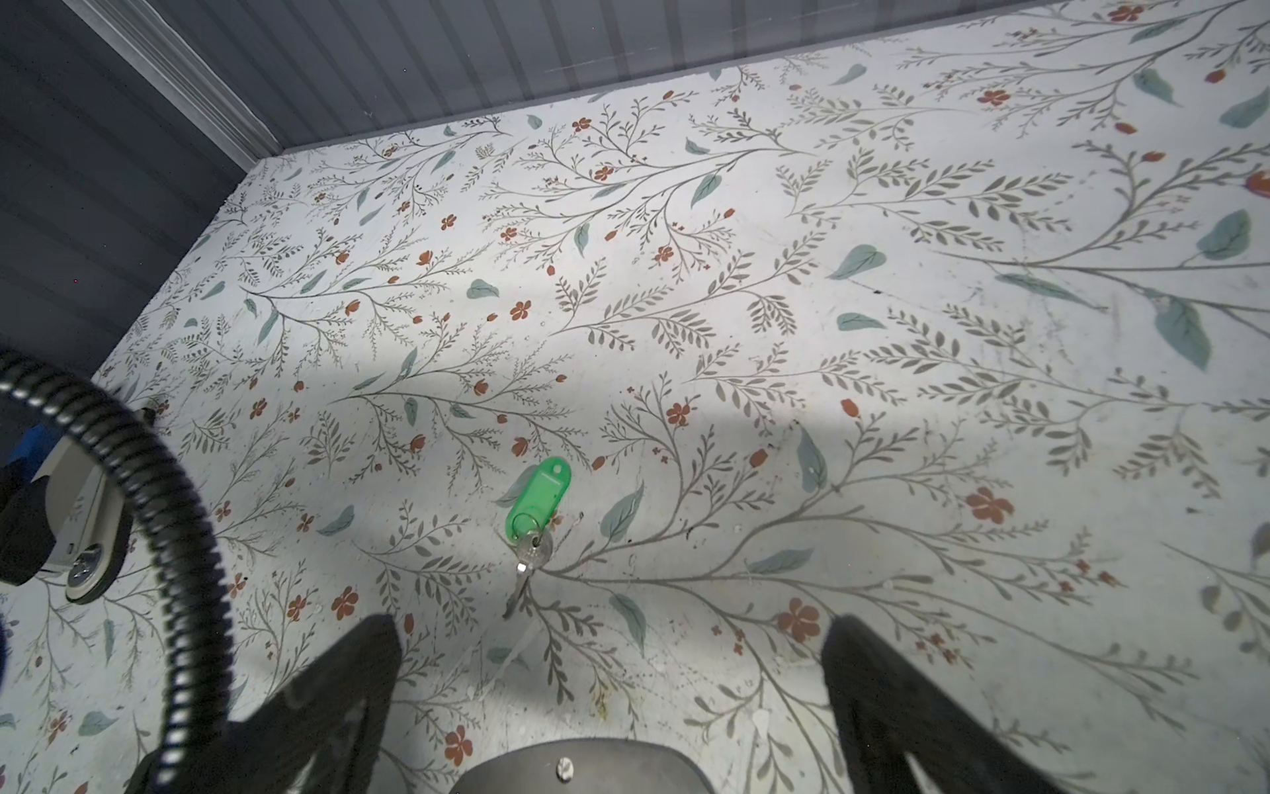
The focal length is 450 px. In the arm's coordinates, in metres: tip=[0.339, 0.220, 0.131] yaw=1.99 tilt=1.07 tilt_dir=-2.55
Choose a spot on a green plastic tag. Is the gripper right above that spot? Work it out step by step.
Green plastic tag: pixel (531, 514)
Where the gripper would land: (691, 666)
Offset right in the picture ≈ -0.077 m
Offset up in the picture ≈ 0.067 m
Picture right, in the arm's axes = (cos(yaw), sin(yaw)) = (cos(1.99), sin(1.99)) = (-0.407, 0.913)
Picture up, in the arm's axes = (-sin(yaw), cos(yaw)) = (-0.913, -0.407)
Move = offset right × picture right + offset up × picture up = -0.077 × (-0.407, 0.913) + 0.067 × (-0.913, -0.407) = (-0.030, -0.098) m
Goal = tip + move = (0.339, 0.220) + (-0.030, -0.098) = (0.309, 0.122) m
Distance to move = √((-0.030)² + (-0.098)²) = 0.102 m
Lined up (within 0.02 m)? 0.102 ≥ 0.02, so no
